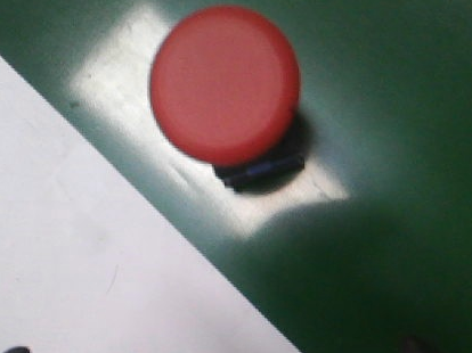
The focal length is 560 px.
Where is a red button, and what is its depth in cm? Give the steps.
Location: (224, 78)
Opposite edges: (182, 149), (268, 20)
Apparent size = √((268 - 182)² + (149 - 20)²) = 155 px
Real size ≈ 3.8 cm
Distance from the camera = focal length × real size / apparent size = 560 × 3.8 / 155 = 13.7 cm
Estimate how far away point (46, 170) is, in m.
0.30
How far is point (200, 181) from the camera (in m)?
0.22
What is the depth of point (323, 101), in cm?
20.8
